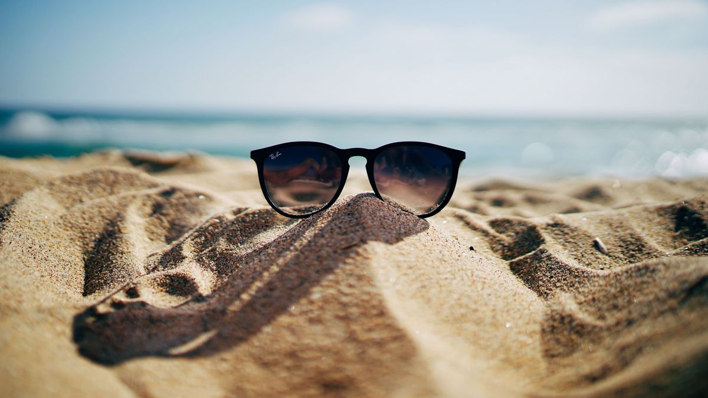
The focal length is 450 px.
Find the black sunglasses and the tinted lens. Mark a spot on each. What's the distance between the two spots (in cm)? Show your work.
Black sunglasses: at (329, 168), depth ≈ 31.1 cm
Tinted lens: at (413, 177), depth ≈ 30.8 cm
Offset across the image ≈ 5.8 cm
Depth offset = 31.1 - 30.8 = 0.3 cm
Straight-line distance = √(offset across the image² + depth offset²) = √(5.8² + 0.3²) = 5.8 cm
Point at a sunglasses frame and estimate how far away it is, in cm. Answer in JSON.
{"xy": [369, 168], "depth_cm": 30.2}
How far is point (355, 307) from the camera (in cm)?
20.7
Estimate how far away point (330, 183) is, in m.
0.312
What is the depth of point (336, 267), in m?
0.226
